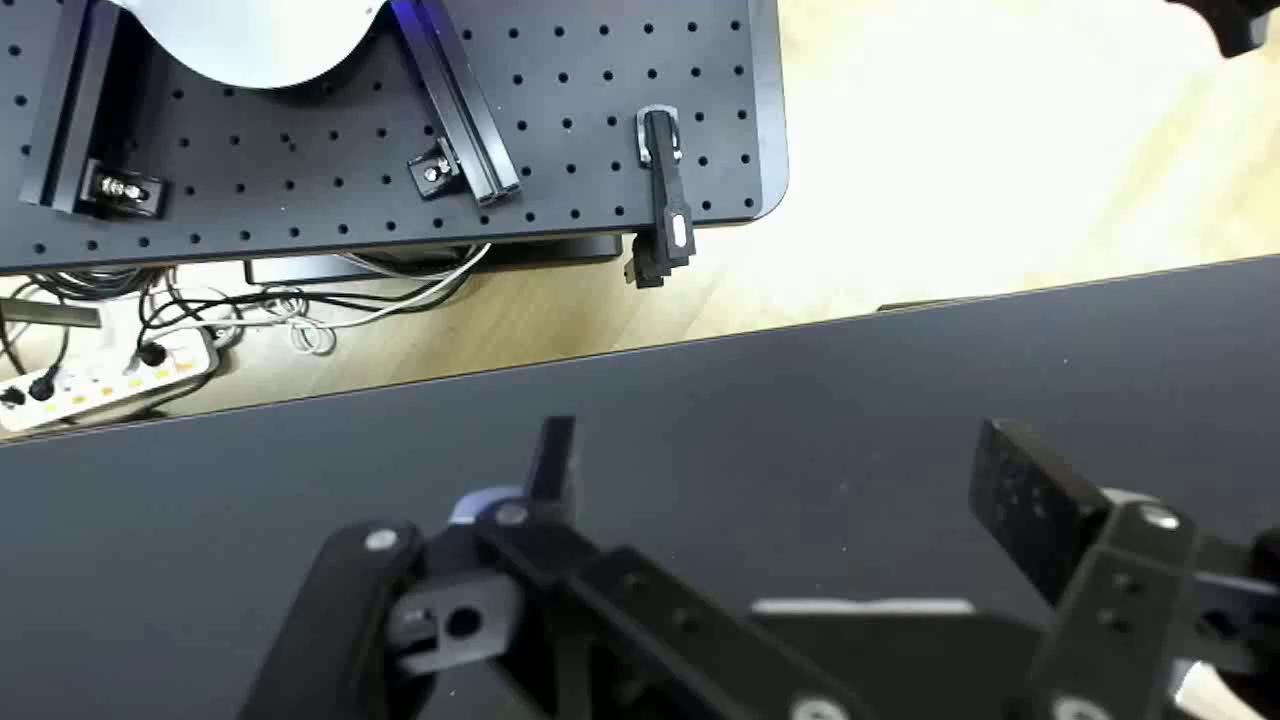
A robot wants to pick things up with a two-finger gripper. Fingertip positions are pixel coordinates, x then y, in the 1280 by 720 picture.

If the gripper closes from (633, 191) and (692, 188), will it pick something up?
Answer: Yes

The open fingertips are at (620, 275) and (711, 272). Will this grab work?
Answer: No

